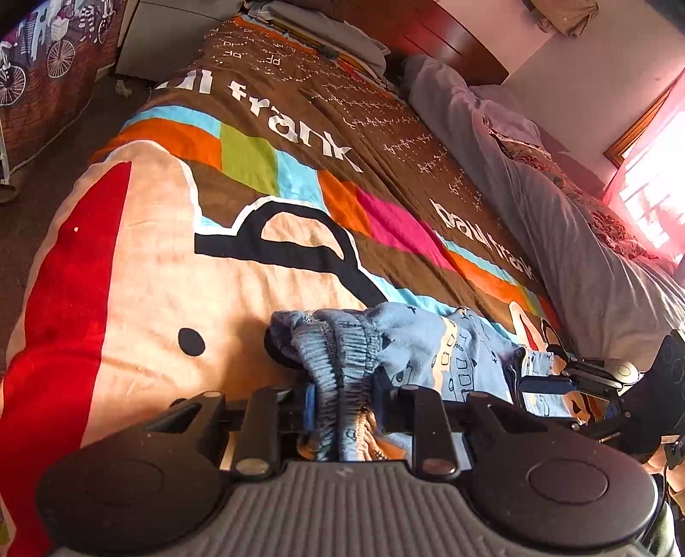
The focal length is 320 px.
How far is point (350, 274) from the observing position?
10.17 inches

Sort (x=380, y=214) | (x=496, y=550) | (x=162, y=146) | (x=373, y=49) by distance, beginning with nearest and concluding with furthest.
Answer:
(x=496, y=550) < (x=162, y=146) < (x=380, y=214) < (x=373, y=49)

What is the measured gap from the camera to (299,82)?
51.6 centimetres

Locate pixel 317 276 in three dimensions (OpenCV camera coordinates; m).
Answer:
(-0.021, -0.016, 0.226)

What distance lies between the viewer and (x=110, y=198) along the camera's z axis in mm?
140

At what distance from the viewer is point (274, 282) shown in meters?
0.194

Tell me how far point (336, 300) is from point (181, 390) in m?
0.129

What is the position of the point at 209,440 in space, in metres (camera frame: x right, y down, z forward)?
(-0.035, 0.037, 0.071)

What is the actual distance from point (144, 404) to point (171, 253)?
0.082 metres

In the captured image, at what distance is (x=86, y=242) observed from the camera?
0.389 ft

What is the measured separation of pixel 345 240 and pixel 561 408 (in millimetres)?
440

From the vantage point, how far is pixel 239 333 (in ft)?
0.509

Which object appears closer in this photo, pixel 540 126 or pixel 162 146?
pixel 162 146

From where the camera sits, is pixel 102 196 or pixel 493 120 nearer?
pixel 102 196

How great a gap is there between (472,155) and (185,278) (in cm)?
97.1

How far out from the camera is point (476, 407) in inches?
3.31

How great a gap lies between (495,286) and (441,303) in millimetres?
222

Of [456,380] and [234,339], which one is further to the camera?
[456,380]

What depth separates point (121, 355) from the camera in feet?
0.344

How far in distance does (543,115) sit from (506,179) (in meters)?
1.094

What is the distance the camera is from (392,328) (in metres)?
0.161

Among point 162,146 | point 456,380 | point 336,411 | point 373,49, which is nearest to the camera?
point 336,411

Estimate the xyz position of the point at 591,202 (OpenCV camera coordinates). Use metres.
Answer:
(0.807, -0.316, 0.779)
